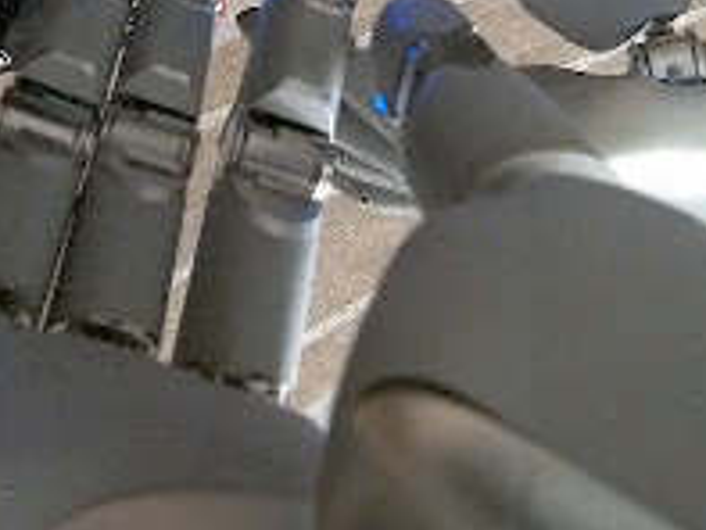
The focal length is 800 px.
In terms of distance to the camera, between the point at x=51, y=370 and the point at x=51, y=309 the larger belongs to the point at x=51, y=309.
The distance between the lens and the point at x=227, y=359 is 0.094 meters.
The real-world distance between the point at x=51, y=370 and the point at x=227, y=359 is approximately 0.028 meters.
Looking through the camera, the point at x=5, y=162 is about 0.095 meters away.
Measured from the camera, the point at x=12, y=248 is 0.092 meters away.
The distance from the camera to the point at x=152, y=209 comes out to 0.103 meters.
The point at x=145, y=73 appears at a camera distance of 0.109 meters.
